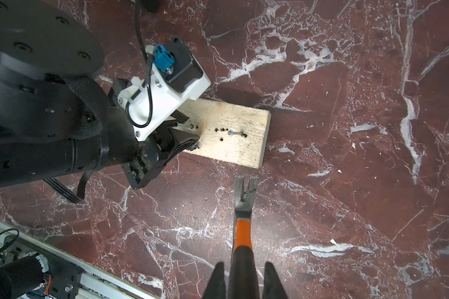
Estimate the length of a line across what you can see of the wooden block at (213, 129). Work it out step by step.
True span ≈ 13.0 cm
Edges: (182, 124), (266, 140)
Span in pixels = √((266 − 182)² + (140 − 124)²) = 86 px
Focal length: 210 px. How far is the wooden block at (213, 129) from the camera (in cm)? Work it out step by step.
Distance = focal length × true span / span in pixels = 210 × 13.0 / 86 = 31.7 cm
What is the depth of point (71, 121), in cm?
13.4
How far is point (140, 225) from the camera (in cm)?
39.0
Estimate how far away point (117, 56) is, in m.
0.391
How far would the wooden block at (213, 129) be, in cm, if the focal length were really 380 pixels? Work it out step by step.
Distance = focal length × true span / span in pixels = 380 × 13.0 / 86 = 57.4 cm
